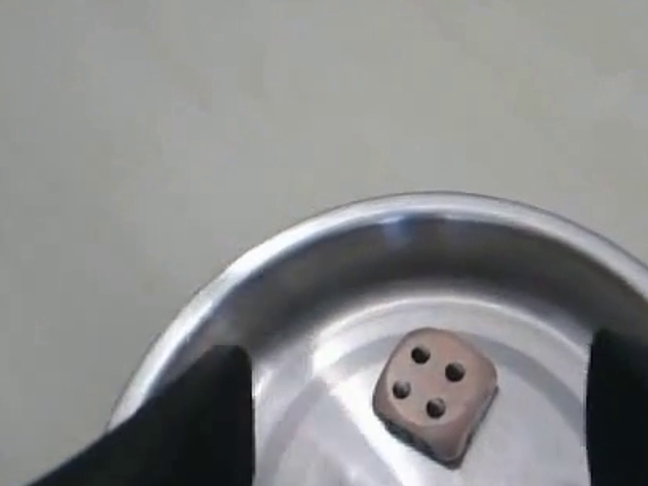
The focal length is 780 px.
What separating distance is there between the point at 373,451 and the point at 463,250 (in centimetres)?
6.9

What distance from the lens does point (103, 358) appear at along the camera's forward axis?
0.281m

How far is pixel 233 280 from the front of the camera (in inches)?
9.26

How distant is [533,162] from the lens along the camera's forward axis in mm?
281

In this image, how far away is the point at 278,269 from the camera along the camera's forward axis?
0.240 metres

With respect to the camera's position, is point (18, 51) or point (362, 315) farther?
point (18, 51)

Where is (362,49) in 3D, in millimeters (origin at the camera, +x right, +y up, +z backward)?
(15, 78, -314)

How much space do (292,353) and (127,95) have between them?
135 millimetres

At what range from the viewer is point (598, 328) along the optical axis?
0.236 metres

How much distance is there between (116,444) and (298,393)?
174 mm

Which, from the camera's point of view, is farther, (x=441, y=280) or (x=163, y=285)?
(x=163, y=285)

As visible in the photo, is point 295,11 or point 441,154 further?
point 295,11

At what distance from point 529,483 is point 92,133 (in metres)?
0.211

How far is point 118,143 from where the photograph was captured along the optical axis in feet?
1.039

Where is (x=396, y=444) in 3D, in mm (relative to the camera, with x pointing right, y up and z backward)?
(23, -63, -248)

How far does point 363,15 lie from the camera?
0.321m

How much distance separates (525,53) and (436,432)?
6.19 inches

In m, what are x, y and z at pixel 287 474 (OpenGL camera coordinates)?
(-0.011, -0.072, -0.250)

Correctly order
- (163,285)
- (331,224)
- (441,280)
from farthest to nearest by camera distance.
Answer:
1. (163,285)
2. (441,280)
3. (331,224)

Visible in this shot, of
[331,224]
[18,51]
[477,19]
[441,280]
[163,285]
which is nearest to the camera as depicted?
[331,224]

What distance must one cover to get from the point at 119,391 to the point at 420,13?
18.5 centimetres

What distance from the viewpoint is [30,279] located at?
0.980ft

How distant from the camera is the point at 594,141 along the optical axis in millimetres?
279
